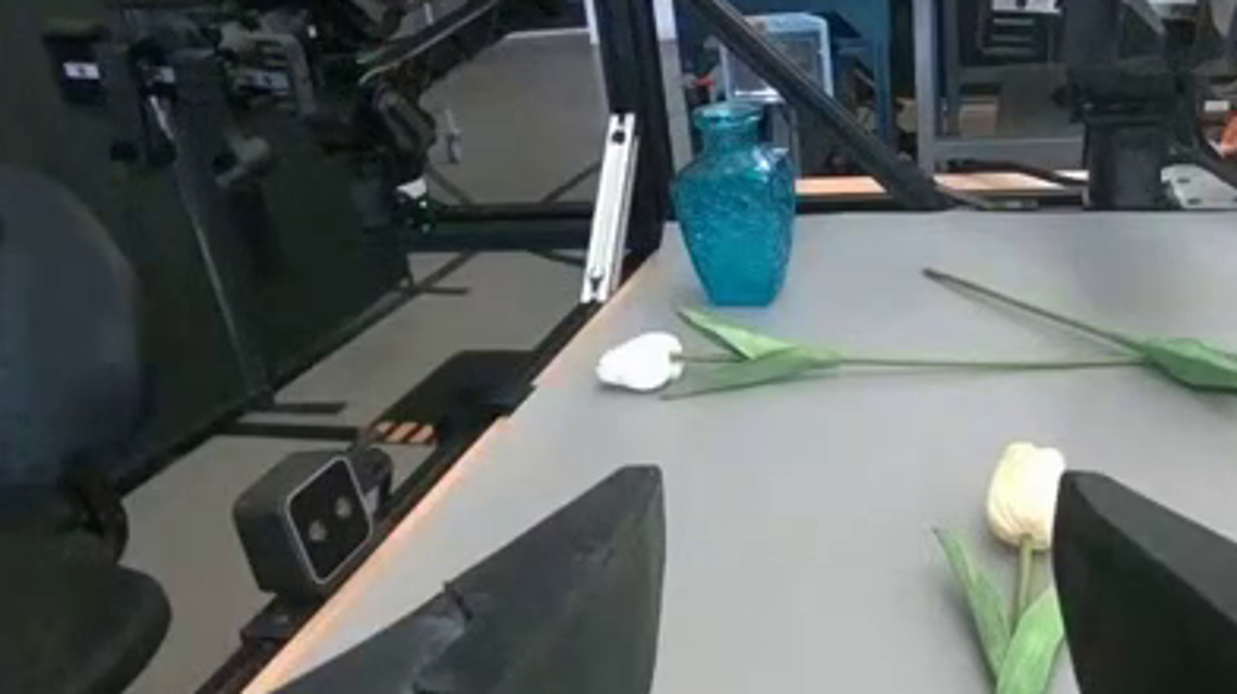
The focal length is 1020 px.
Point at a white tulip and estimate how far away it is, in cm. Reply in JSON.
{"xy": [1023, 493], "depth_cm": 40.3}
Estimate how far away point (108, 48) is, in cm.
71.1
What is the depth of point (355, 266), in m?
3.053
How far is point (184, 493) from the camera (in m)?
2.180
